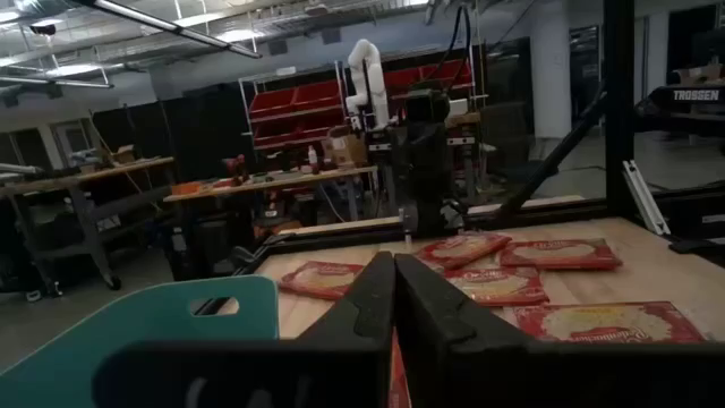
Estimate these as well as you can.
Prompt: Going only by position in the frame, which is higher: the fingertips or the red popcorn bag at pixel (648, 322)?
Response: the fingertips

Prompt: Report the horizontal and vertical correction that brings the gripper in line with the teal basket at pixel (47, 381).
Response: left by 28.3 cm, down by 19.0 cm

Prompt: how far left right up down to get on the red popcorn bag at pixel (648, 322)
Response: right by 30.3 cm, down by 20.1 cm

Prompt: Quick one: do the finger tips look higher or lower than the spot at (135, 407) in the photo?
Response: higher

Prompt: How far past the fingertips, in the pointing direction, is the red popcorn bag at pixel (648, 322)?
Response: 23.9 cm

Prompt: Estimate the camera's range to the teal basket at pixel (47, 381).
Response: 31.1 cm

